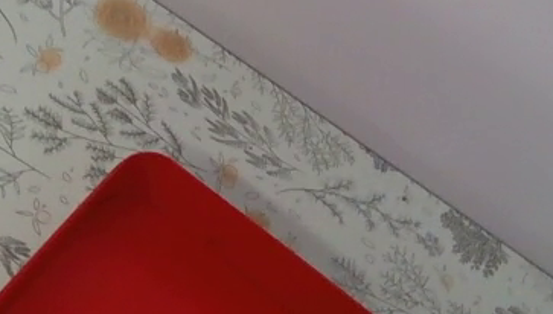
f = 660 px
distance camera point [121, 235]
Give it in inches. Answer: 14.6
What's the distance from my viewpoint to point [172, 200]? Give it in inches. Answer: 14.5
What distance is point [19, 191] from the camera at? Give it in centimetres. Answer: 35.9
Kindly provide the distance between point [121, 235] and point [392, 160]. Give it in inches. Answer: 8.8
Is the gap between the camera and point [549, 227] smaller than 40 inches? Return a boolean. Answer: True
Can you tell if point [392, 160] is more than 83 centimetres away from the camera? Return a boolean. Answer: False
